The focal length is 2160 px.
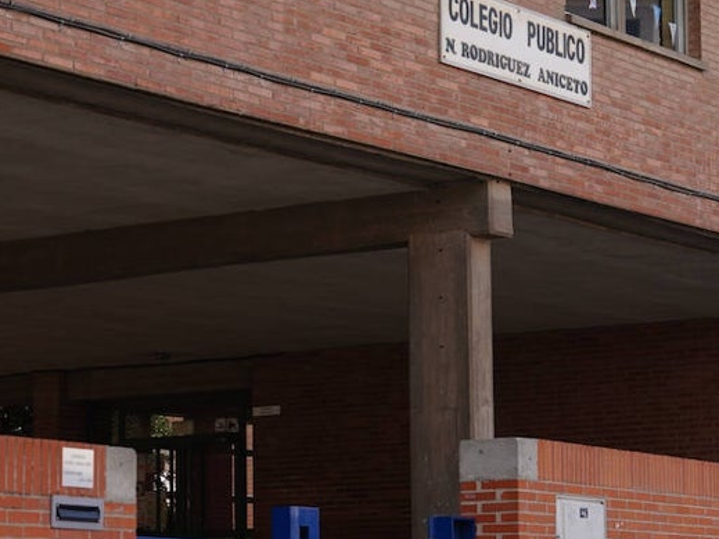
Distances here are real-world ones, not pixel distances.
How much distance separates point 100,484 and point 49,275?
297 inches

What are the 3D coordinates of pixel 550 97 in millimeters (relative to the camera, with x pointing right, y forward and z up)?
(1515, 17116, 1362)

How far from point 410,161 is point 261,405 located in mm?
12001

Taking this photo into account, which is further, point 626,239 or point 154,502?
point 154,502

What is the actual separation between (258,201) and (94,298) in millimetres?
5733

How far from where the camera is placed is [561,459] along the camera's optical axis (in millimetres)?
15371

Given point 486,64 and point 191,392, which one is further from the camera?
point 191,392

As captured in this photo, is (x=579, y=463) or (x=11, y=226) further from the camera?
(x=11, y=226)

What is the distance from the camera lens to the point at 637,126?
1812 cm

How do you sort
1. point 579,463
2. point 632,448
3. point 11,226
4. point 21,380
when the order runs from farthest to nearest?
point 21,380, point 632,448, point 11,226, point 579,463

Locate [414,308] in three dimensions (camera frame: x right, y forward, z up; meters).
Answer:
(0.43, 16.57, -0.30)

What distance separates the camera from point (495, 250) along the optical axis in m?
19.6

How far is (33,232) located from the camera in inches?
738

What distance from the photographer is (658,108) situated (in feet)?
60.5

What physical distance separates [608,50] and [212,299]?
626 cm

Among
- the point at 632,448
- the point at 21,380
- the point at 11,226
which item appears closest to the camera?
the point at 11,226

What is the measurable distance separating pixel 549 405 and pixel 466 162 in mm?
9882

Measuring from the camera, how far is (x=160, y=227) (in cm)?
1827

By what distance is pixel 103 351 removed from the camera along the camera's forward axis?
88.2 feet

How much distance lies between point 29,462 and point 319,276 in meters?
9.97

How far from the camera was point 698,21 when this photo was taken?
19.4 metres

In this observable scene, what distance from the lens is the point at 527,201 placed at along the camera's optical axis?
1725cm

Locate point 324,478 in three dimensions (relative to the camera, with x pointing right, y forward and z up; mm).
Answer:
(-426, 26488, -2571)
